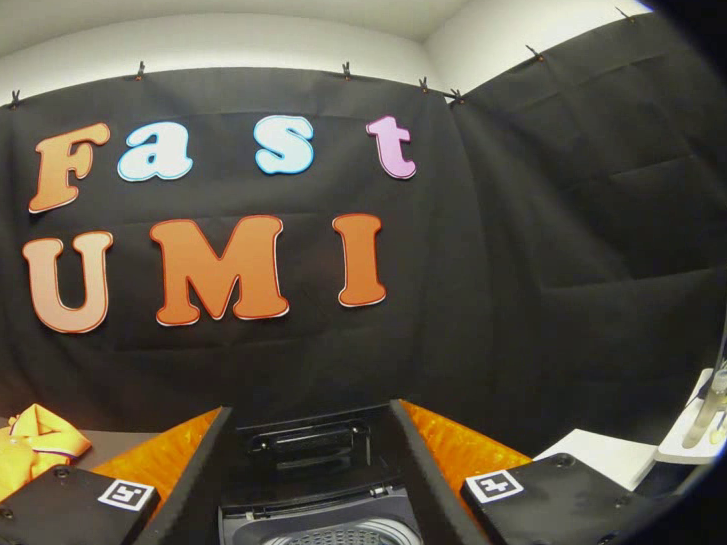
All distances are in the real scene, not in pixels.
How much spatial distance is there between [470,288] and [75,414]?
58.41 inches

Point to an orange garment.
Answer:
[6,461]

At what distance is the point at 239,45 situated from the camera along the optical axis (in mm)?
978

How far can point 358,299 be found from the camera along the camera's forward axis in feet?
3.22

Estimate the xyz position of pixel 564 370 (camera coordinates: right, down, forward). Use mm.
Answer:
(754, 398, 948)

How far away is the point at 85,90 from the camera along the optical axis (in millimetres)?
618

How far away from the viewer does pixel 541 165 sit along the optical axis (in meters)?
1.05

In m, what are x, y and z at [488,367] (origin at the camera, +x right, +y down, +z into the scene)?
(0.534, 0.444, 1.215)

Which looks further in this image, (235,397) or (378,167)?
(378,167)

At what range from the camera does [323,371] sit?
923 millimetres

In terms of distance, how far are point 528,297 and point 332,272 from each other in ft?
2.47

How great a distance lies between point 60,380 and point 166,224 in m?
0.66

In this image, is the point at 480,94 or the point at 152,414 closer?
the point at 152,414

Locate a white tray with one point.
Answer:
[677,442]

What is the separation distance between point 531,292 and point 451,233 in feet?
1.34

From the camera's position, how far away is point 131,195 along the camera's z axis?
0.72 metres

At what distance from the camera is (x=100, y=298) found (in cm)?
64.9

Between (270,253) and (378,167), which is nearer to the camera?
(270,253)

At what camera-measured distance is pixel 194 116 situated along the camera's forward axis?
0.82 metres
